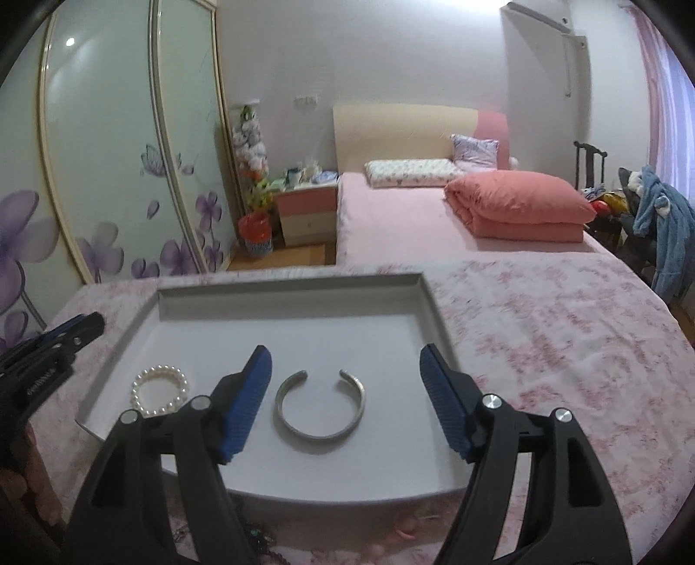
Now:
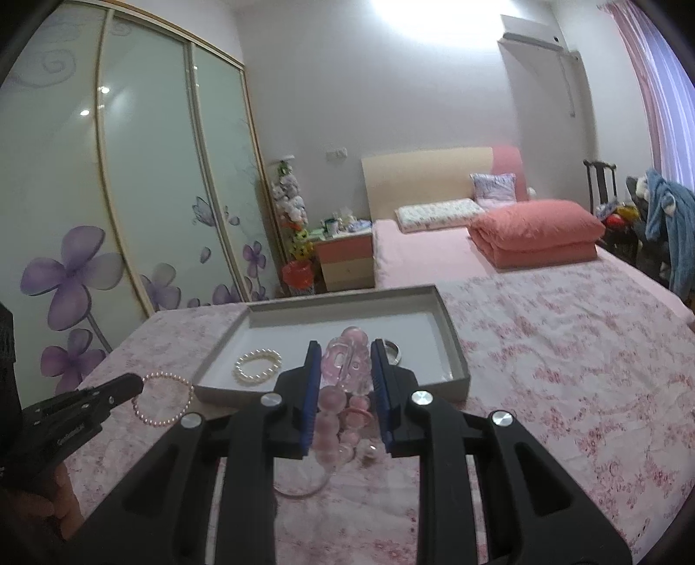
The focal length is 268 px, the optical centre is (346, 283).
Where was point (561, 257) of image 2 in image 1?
[546, 236]
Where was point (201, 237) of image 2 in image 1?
[149, 189]
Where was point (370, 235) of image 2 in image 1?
[335, 188]
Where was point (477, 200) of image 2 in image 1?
[455, 162]
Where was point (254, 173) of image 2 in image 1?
[214, 119]
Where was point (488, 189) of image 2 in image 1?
[468, 152]
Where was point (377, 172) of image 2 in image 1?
[348, 122]
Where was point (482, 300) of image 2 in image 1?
[488, 300]
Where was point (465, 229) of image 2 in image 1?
[441, 190]
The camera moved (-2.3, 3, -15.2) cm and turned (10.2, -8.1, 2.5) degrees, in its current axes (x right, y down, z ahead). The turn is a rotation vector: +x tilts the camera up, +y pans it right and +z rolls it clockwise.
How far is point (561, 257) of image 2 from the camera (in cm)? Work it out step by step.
Match in image 1: (546, 236)
Lens distortion: too large to triangulate
Estimated depth ≈ 100.5 cm
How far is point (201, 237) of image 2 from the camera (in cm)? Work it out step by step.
Match in image 1: (149, 189)
Lens distortion: too large to triangulate
Estimated depth ≈ 138.3 cm
